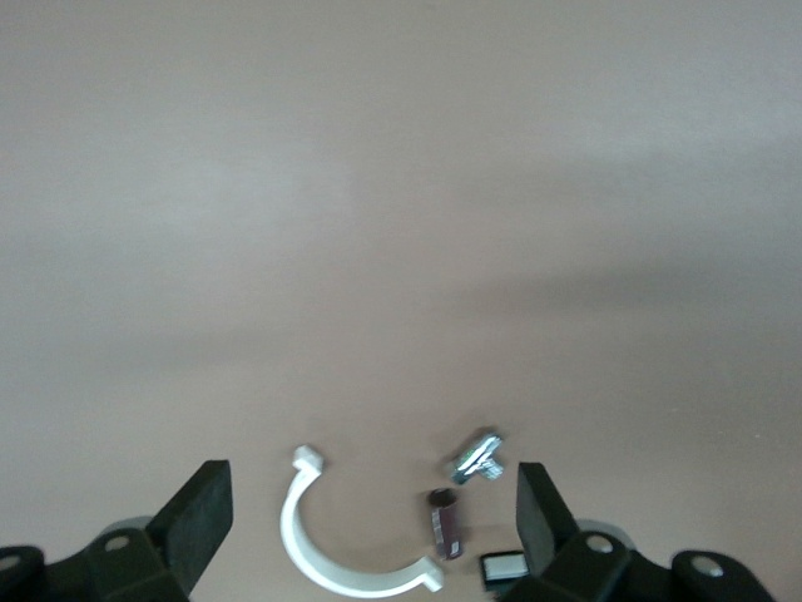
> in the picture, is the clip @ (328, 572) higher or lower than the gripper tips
lower
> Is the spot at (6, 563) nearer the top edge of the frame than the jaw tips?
no
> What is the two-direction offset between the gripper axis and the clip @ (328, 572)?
0.068 m left / 0.238 m down
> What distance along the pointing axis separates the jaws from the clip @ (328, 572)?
0.310 m
